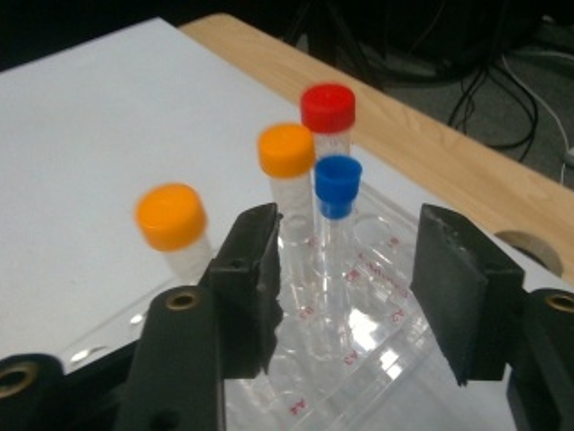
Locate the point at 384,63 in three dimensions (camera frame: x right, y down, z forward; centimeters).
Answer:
(38.3, -59.1, 149.5)

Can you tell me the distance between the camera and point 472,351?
7.4 cm

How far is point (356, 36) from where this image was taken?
4.720ft

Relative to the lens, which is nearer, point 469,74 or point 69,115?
point 69,115

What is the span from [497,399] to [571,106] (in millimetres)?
1516

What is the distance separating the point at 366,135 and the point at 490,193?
12.1cm

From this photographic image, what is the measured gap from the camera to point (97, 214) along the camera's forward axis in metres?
0.304

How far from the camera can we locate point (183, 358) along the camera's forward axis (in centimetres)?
5.7

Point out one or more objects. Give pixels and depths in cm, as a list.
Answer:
- blue-capped tube [339, 185]: 13.0 cm
- orange-capped tube [287, 151]: 13.6 cm
- red-capped tube [329, 108]: 14.1 cm

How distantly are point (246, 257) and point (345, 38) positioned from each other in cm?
147.4

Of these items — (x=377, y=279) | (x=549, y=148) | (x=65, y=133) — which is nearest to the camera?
(x=377, y=279)

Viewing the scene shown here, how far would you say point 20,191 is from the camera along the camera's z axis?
1.093ft

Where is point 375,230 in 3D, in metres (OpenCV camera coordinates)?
(0.040, 0.007, 0.171)

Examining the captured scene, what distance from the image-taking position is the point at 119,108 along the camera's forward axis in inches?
15.91

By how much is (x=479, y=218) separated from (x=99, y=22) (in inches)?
40.84

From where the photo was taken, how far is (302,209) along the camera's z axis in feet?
0.503

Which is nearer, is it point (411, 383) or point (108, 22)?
point (411, 383)

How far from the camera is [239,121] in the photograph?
1.199 ft
